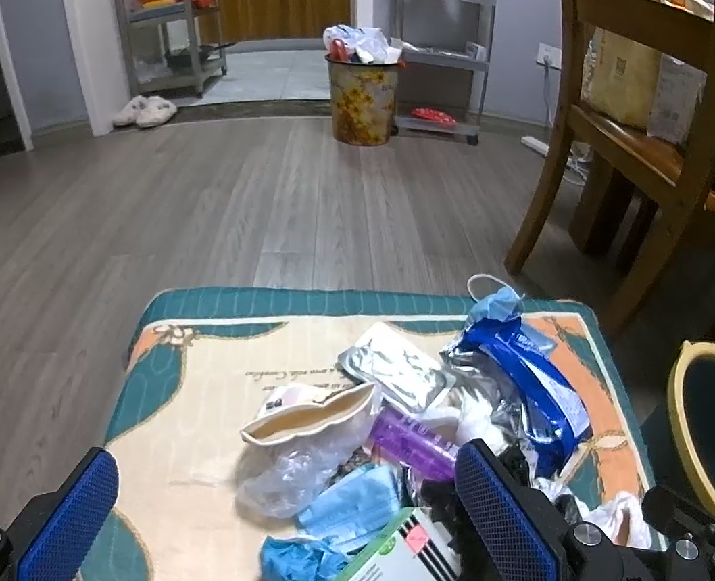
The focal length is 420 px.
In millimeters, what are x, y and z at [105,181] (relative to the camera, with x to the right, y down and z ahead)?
(-796, -377, 1140)

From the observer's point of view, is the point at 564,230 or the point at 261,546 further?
the point at 564,230

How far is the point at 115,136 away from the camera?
1.45 meters

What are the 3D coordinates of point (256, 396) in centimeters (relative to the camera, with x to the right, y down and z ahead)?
(-8.7, 9.2, 34.6)

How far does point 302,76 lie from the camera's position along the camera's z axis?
7.029ft

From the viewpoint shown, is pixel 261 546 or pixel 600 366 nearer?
pixel 261 546

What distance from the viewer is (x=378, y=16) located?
4.191 ft

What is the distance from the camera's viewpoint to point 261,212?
3.273 feet

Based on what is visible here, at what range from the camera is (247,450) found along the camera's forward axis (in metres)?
0.31

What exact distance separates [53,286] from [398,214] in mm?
847

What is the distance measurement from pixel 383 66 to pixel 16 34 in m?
1.55

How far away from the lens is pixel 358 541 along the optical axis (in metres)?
0.25

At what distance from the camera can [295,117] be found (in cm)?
155.5

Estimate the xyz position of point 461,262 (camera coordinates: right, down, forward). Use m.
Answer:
(0.231, -0.064, 0.905)

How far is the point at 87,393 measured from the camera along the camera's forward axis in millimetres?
573

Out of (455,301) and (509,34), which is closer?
(455,301)

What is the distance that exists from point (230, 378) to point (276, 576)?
19.1 cm

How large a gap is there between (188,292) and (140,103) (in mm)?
1565

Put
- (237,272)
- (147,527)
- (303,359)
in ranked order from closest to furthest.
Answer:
(147,527), (303,359), (237,272)

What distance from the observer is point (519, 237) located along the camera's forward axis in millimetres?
863

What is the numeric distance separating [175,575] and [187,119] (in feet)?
5.69

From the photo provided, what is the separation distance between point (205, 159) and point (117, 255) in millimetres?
525

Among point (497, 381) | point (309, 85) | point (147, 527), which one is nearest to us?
point (147, 527)
